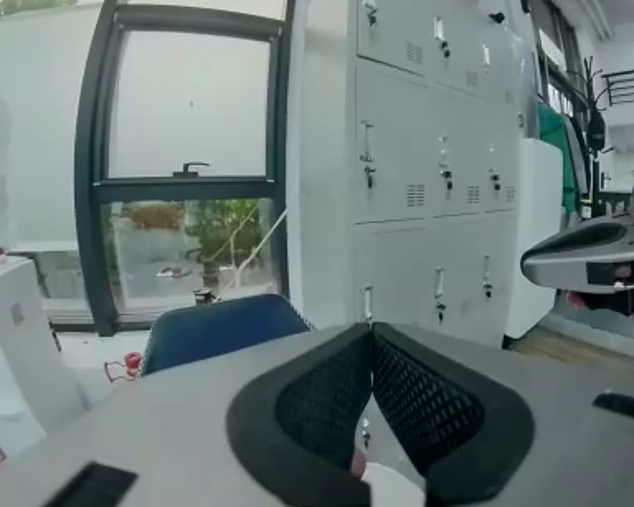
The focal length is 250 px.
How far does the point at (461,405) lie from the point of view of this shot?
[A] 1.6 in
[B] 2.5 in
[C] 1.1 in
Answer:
[B] 2.5 in
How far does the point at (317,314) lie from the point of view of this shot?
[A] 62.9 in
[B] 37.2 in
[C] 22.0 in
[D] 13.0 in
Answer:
[B] 37.2 in
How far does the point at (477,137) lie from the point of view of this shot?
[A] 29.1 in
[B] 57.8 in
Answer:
[A] 29.1 in
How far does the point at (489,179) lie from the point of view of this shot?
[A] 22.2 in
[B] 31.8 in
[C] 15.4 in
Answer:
[B] 31.8 in
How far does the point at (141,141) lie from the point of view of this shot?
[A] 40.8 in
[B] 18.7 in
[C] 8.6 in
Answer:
[A] 40.8 in
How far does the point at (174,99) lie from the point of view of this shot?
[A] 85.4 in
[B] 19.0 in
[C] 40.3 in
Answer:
[C] 40.3 in
